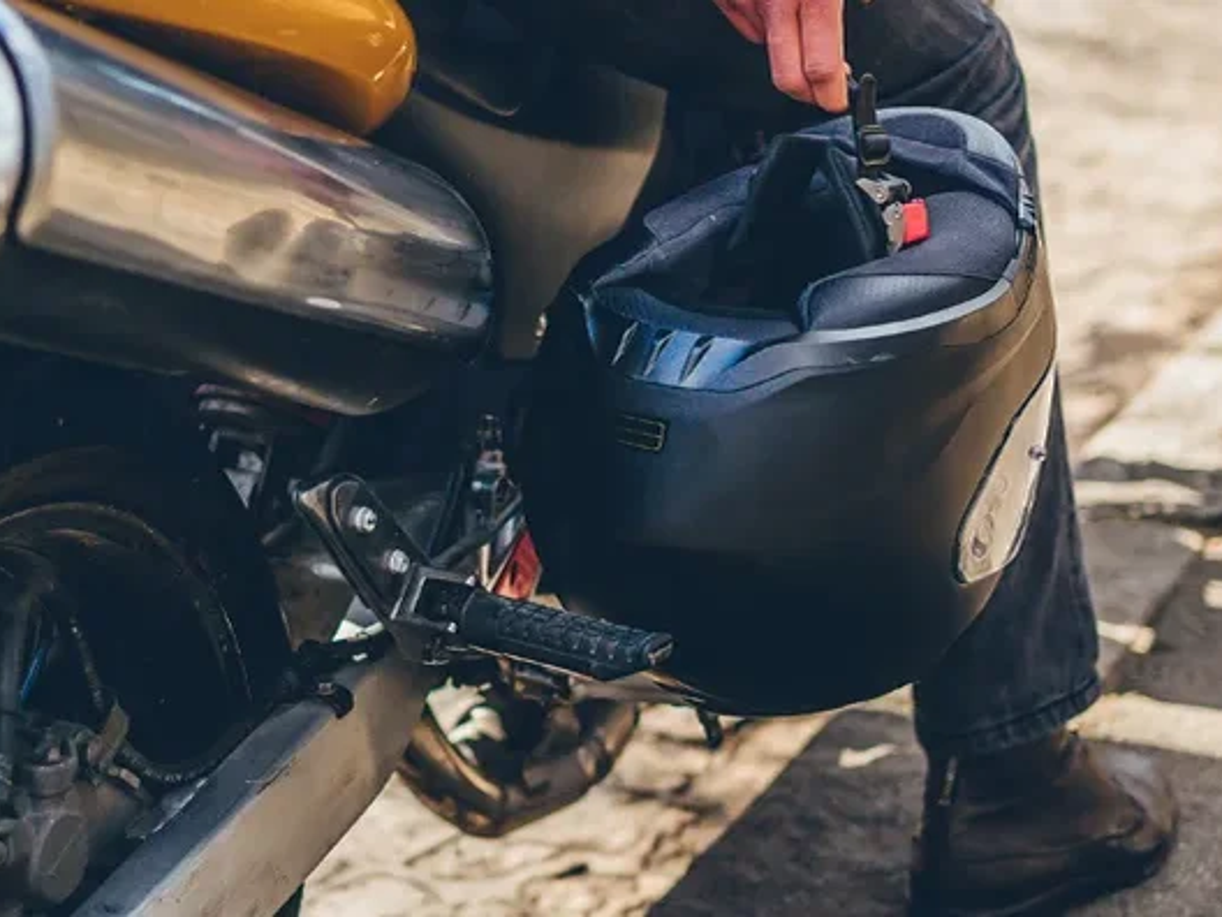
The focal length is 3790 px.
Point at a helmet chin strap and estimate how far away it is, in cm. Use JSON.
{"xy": [878, 163], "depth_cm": 177.3}
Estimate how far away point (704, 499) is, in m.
1.694
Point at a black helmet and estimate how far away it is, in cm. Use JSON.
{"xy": [801, 411], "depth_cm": 167.4}
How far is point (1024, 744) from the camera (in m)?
2.129
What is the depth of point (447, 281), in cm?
169.3
